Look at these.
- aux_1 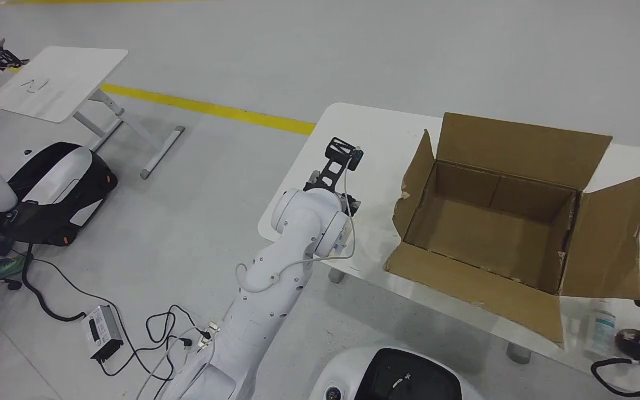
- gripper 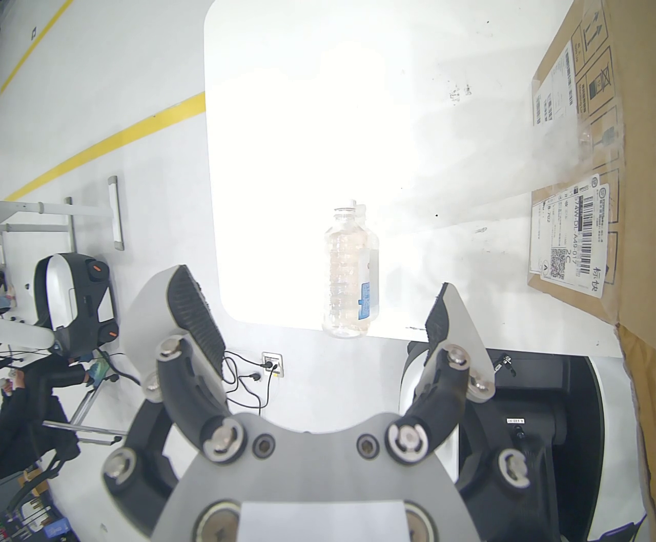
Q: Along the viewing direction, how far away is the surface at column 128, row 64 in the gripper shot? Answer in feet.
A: 4.4 feet
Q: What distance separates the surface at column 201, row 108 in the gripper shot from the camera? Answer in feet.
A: 3.8 feet
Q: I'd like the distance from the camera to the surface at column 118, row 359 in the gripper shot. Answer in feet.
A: 5.6 feet
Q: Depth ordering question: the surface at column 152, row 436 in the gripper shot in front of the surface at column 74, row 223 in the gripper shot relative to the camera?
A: yes
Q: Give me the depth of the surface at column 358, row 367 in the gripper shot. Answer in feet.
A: 3.3 feet
